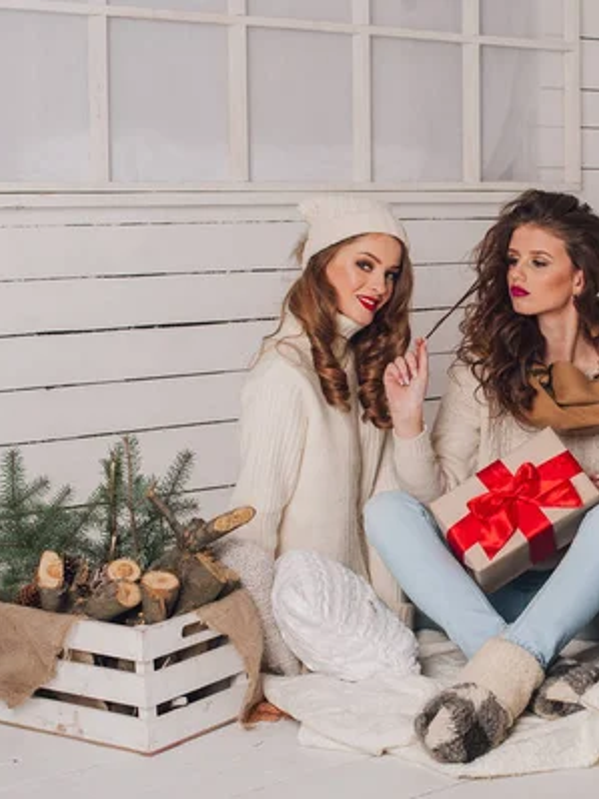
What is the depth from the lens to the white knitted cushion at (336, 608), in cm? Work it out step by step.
Edge pixels: (290, 551), (403, 678)
True span across the view ≈ 30.7 cm
Span in the image = √((403 − 290)² + (678 − 551)²) = 170 px
Focal length ≈ 1750 px
Distance from the camera = focal length × true span ÷ span in the image = 1750 × 30.7 ÷ 170 = 316.0 cm
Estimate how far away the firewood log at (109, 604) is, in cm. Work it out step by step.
Edge pixels: (85, 615), (138, 584)
True span across the view ≈ 10.5 cm
Span in the image = √((138 − 85)² + (615 − 584)²) = 61 px
Distance from the camera = focal length × true span ÷ span in the image = 1750 × 10.5 ÷ 61 = 301.2 cm
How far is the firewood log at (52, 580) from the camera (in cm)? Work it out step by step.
Edge pixels: (50, 550), (50, 611)
True span across the view ≈ 10.5 cm
Span in the image = 611 − 550 = 61 px
Distance from the camera = focal length × true span ÷ span in the image = 1750 × 10.5 ÷ 61 = 301.2 cm
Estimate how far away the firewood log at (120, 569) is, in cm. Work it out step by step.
Edge pixels: (104, 569), (142, 569)
True span across the view ≈ 6.4 cm
Span in the image = 142 − 104 = 38 px
Distance from the camera = focal length × true span ÷ span in the image = 1750 × 6.4 ÷ 38 = 294.7 cm
